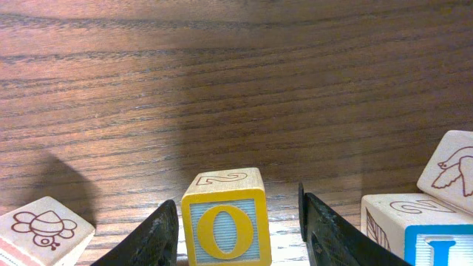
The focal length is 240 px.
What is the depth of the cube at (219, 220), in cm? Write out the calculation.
Actual size ≈ 2.9 cm
Opposite edges: (183, 224), (266, 215)
Apparent size = √((266 − 183)² + (224 − 215)²) = 83 px
Depth = focal length × actual size ÷ apparent size = 240 × 2.9 ÷ 83 = 8.4 cm
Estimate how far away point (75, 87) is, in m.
0.112
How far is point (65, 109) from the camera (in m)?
0.113
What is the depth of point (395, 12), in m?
0.106
